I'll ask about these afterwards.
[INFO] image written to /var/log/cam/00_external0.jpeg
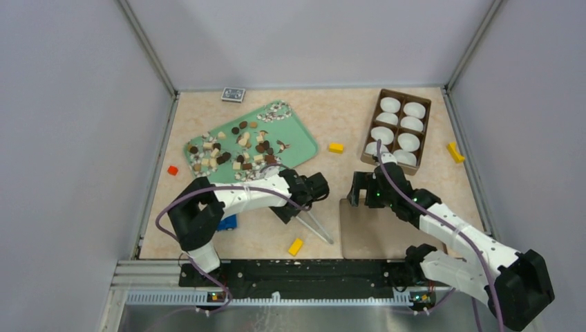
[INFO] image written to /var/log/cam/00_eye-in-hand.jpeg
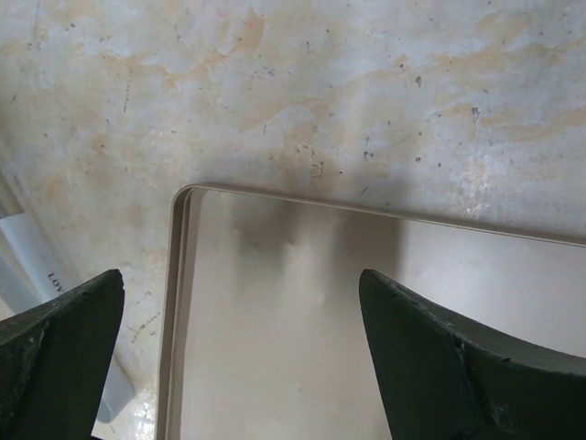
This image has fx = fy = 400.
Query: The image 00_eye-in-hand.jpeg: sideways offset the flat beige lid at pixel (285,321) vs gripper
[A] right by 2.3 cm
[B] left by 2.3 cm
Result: A
